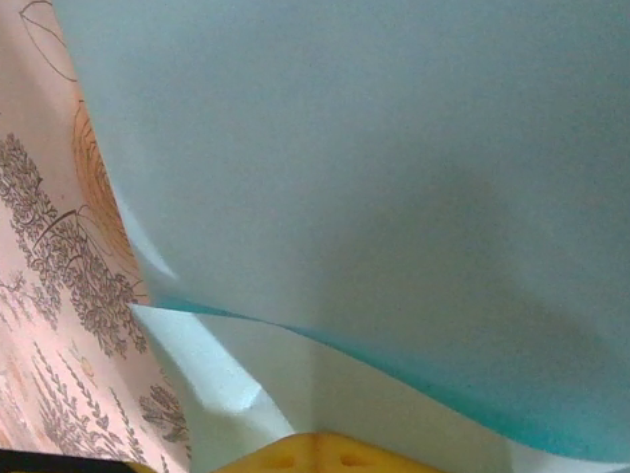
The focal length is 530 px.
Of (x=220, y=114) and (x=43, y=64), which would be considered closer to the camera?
(x=220, y=114)

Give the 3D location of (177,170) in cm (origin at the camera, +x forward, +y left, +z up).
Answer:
(9.3, 2.4, 1.2)

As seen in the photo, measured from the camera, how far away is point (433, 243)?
0.203 ft

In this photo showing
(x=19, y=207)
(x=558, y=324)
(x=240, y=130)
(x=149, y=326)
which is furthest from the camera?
(x=19, y=207)

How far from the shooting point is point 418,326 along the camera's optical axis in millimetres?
68

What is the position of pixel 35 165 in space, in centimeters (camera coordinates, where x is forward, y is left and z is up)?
(14.2, 7.6, 1.9)

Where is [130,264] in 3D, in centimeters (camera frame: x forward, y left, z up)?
(12.2, 4.3, -0.7)

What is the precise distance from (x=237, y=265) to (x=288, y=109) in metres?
0.032

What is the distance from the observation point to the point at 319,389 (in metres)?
0.087

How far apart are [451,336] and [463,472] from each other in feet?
0.067

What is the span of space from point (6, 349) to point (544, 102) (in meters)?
0.291

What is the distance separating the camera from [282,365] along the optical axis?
0.092 metres

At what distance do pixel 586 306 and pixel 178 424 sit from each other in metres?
0.114

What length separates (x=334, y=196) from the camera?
70 mm

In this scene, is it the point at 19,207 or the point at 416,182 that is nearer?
the point at 416,182

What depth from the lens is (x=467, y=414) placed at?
0.067m

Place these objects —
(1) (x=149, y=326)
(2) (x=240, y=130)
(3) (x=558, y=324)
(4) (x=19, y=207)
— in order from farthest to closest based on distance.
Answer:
1. (4) (x=19, y=207)
2. (1) (x=149, y=326)
3. (2) (x=240, y=130)
4. (3) (x=558, y=324)

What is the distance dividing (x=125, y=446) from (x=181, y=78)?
0.475ft

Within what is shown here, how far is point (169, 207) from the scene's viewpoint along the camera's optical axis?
0.099 meters

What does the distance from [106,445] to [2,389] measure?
0.175 meters

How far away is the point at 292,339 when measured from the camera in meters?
0.087

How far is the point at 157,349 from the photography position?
11.5cm
